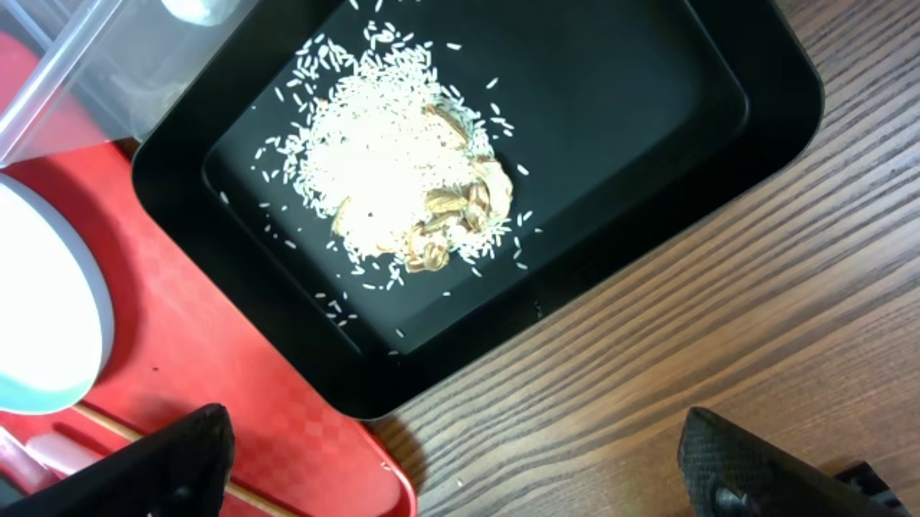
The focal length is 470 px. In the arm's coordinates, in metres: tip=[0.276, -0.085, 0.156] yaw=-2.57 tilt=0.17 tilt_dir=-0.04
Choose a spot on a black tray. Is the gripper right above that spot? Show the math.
Black tray: pixel (659, 95)
Spot straight below the gripper: (499, 224)
Offset right in the picture ≈ 0.073 m
Offset up in the picture ≈ 0.065 m
Picture right, in the arm's axes = (cos(yaw), sin(yaw)) = (cos(-2.57), sin(-2.57)) = (-0.841, -0.541)
Picture up, in the arm's axes = (-sin(yaw), cos(yaw)) = (0.541, -0.841)
Move = offset right · picture right + offset up · picture up = 0.073 · (-0.841, -0.541) + 0.065 · (0.541, -0.841) = (-0.026, -0.094) m
Target = tip + move = (0.276, -0.085) + (-0.026, -0.094) = (0.250, -0.179) m
Length of the move = √((-0.026)² + (-0.094)²) = 0.098 m
Lined up (within 0.02 m)? 0.098 ≥ 0.02, so no
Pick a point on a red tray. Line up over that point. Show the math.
Red tray: pixel (193, 359)
Spot straight below the gripper: (499, 224)
Offset right in the picture ≈ -0.206 m
Offset up in the picture ≈ -0.106 m
Picture right, in the arm's axes = (cos(yaw), sin(yaw)) = (cos(-2.57), sin(-2.57)) = (-0.841, -0.541)
Picture up, in the arm's axes = (-sin(yaw), cos(yaw)) = (0.541, -0.841)
Move = offset right · picture right + offset up · picture up = -0.206 · (-0.841, -0.541) + (-0.106) · (0.541, -0.841) = (0.116, 0.201) m
Target = tip + move = (0.276, -0.085) + (0.116, 0.201) = (0.392, 0.116) m
Length of the move = √(0.116² + 0.201²) = 0.232 m
Lined up already (within 0.02 m)? 0.232 ≥ 0.02, so no
